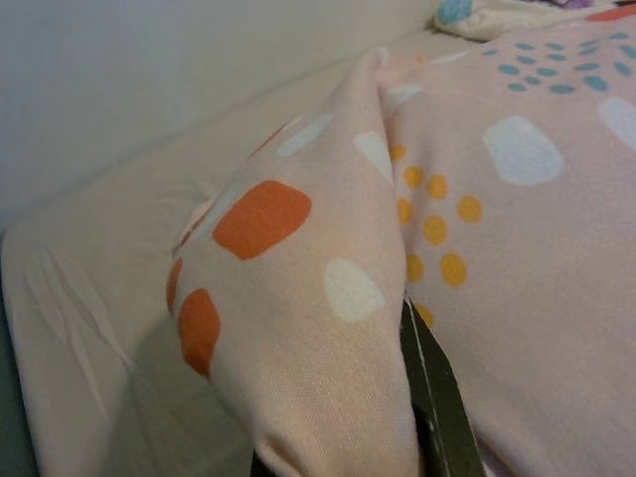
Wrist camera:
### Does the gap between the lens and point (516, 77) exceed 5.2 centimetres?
Yes

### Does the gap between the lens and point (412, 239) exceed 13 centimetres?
No

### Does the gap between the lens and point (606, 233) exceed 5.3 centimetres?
Yes

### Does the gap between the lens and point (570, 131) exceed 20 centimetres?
No

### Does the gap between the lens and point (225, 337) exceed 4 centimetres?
Yes

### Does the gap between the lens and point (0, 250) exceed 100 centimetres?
No

